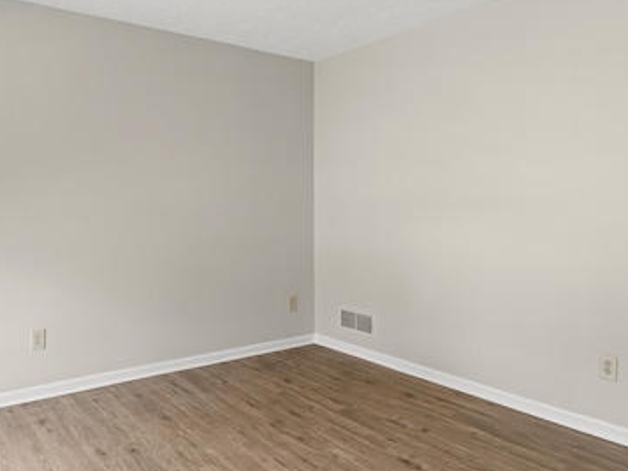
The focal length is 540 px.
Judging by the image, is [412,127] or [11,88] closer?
[11,88]

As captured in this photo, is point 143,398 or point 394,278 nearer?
point 143,398

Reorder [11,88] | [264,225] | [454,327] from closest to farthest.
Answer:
[11,88], [454,327], [264,225]

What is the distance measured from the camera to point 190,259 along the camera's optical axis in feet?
12.8

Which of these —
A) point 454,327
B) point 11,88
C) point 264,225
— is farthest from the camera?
point 264,225

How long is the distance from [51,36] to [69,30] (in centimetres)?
12

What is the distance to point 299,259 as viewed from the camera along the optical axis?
15.1 feet

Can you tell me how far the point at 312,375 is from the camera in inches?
152

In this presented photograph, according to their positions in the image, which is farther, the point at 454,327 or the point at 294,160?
the point at 294,160

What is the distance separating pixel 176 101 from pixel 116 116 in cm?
48

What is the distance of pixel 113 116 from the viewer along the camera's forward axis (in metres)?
3.46

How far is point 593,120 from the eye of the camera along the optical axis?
9.80 ft

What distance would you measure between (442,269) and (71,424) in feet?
8.13

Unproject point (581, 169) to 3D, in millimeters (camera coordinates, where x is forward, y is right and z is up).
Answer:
(3057, 1422, 362)

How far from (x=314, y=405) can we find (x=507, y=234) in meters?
1.55

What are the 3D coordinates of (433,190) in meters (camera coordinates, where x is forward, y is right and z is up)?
(3.77, 0.80, 0.31)

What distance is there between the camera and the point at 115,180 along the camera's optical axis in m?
3.48

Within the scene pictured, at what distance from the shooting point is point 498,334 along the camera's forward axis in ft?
11.3

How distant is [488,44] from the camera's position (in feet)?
11.2

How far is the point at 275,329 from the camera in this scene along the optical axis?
445cm

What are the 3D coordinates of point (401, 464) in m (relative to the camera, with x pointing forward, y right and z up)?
(2.61, 0.40, -1.06)

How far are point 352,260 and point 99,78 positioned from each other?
233 centimetres

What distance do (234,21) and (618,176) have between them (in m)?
2.46
